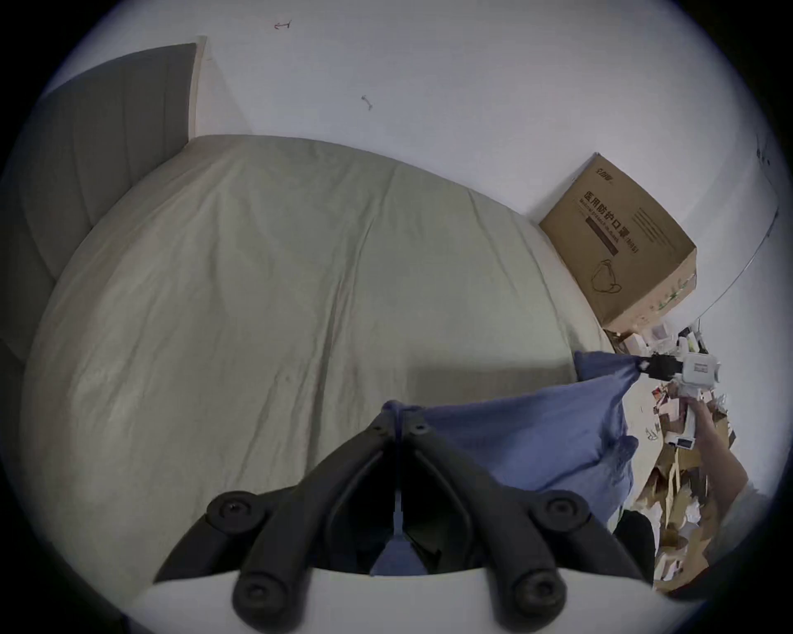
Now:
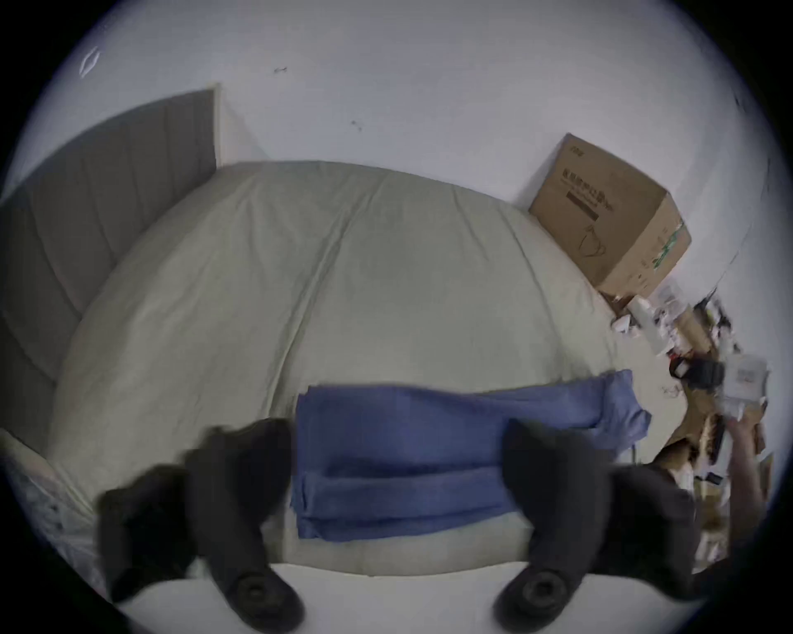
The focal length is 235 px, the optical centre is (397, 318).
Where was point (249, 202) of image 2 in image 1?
[218, 193]
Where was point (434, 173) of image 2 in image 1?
[448, 172]
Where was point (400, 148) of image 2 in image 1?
[415, 137]
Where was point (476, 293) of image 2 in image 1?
[516, 359]
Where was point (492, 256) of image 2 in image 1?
[524, 298]
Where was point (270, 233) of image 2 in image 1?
[244, 253]
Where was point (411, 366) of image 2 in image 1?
hidden
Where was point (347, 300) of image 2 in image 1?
[372, 393]
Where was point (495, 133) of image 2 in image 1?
[524, 139]
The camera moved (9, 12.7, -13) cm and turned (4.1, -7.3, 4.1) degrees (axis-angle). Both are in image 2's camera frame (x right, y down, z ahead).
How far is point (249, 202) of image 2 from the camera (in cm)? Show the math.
In image 1: (218, 193)
Lens distortion: too large to triangulate
Estimated depth ≈ 51.0 cm
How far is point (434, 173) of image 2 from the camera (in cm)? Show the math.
In image 1: (448, 172)
Lens distortion: too large to triangulate
Estimated depth ≈ 90.7 cm
